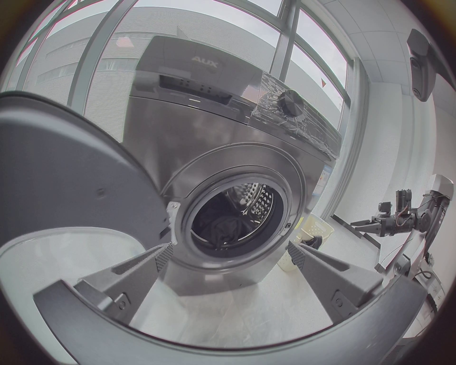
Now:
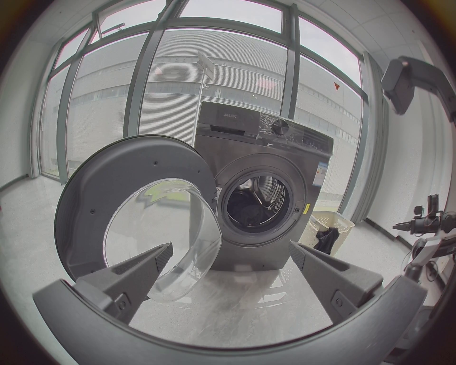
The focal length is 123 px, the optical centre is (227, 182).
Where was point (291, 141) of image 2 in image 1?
[303, 130]
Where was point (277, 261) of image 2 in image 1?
[256, 277]
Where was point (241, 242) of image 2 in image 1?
[213, 268]
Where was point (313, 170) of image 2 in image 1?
[316, 175]
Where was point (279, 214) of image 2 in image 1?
[264, 228]
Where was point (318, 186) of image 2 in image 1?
[317, 195]
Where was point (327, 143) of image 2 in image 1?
[336, 142]
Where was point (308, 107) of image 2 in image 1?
hidden
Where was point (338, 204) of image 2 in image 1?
hidden
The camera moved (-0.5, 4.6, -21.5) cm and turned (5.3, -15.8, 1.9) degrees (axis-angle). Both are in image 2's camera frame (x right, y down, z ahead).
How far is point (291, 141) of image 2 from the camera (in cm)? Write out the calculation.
Same point in image 1: (303, 130)
Lens distortion: too large to triangulate
Estimated depth ~ 41.5 cm
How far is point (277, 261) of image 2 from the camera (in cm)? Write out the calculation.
Same point in image 1: (256, 277)
Lens distortion: too large to triangulate
Estimated depth ~ 62.6 cm
